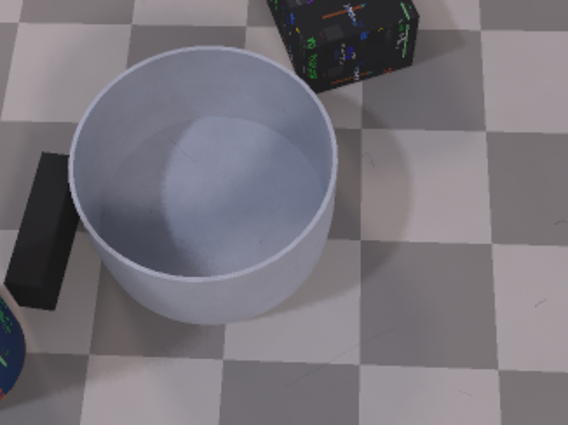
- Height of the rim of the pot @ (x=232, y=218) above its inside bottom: 5 cm
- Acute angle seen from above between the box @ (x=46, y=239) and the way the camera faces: 11 degrees
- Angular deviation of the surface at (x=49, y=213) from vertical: 89 degrees
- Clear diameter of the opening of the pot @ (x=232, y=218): 10 cm
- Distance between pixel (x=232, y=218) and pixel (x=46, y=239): 8 cm
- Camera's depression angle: 64 degrees
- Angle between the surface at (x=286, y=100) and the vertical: 1 degree
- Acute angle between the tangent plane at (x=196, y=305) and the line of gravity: 2 degrees
